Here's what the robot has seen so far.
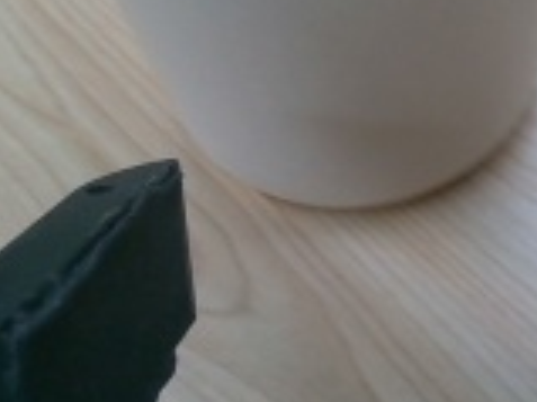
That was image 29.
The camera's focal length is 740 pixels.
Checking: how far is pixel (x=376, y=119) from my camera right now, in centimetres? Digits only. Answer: 12.4
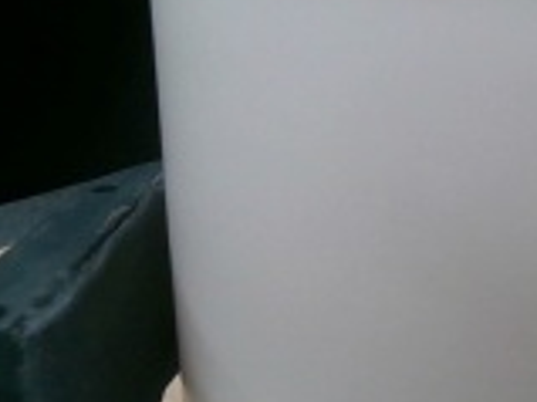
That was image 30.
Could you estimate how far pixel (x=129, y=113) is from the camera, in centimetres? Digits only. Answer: 162.1
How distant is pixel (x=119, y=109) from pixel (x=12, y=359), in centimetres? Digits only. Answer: 158.2
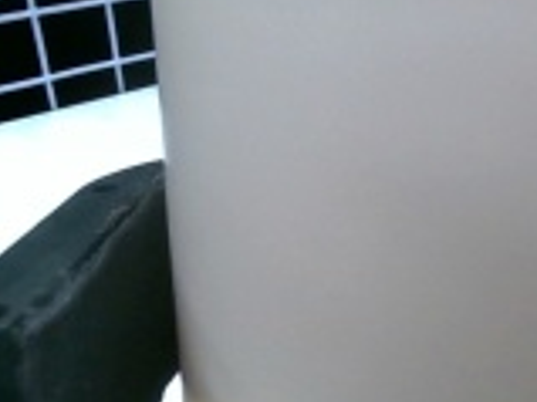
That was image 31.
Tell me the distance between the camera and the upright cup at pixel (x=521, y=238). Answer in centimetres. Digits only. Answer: 5.7
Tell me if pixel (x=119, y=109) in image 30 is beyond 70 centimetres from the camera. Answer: yes
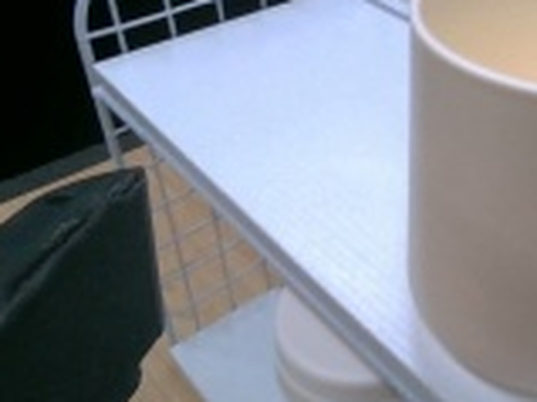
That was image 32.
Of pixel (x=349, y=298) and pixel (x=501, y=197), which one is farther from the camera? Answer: pixel (x=349, y=298)
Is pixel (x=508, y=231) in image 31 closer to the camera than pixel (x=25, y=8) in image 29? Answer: yes
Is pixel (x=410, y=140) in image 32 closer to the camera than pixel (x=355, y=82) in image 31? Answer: no
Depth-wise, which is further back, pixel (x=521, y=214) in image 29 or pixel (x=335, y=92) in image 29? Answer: pixel (x=521, y=214) in image 29
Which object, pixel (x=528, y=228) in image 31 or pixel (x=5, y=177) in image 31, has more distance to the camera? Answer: pixel (x=5, y=177) in image 31
